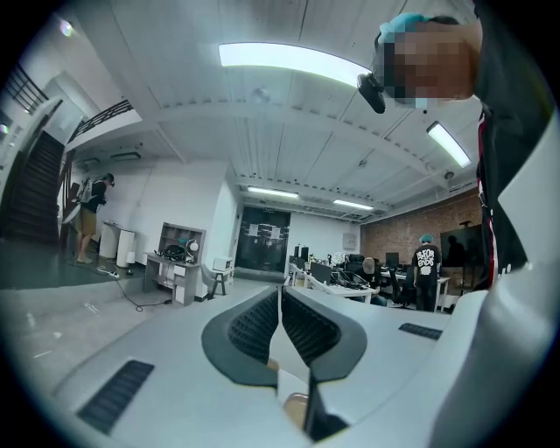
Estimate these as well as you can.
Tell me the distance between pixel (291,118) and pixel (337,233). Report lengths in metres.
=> About 4.844 m.
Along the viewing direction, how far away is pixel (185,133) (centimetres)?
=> Maybe 206.3 cm.
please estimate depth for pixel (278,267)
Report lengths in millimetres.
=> Approximately 4991 mm.
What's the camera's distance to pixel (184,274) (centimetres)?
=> The camera is 186.8 cm from pixel (184,274).
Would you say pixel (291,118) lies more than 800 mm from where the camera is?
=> Yep.
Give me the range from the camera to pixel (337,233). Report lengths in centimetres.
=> The camera is 542.3 cm from pixel (337,233).
